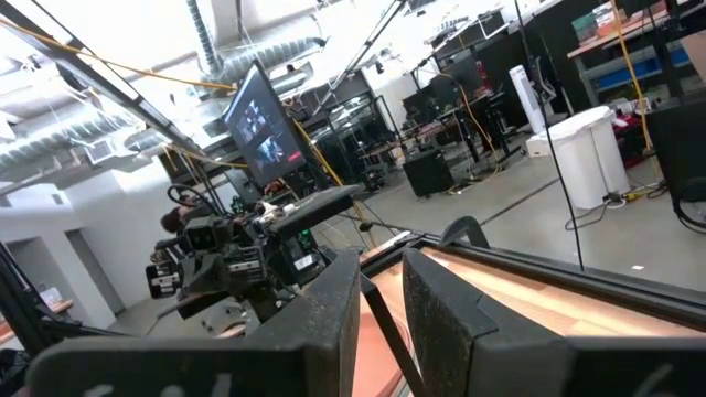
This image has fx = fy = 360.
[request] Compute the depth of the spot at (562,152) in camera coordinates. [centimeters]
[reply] ~226.4 centimeters
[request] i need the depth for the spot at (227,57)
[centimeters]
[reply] ~395.0 centimeters
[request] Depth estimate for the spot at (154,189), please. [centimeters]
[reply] ~469.0 centimeters
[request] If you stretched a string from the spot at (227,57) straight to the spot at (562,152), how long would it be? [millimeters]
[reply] ~3442 millimeters
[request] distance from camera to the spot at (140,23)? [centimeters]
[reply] ~310.4 centimeters
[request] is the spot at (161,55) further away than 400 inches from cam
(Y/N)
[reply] N
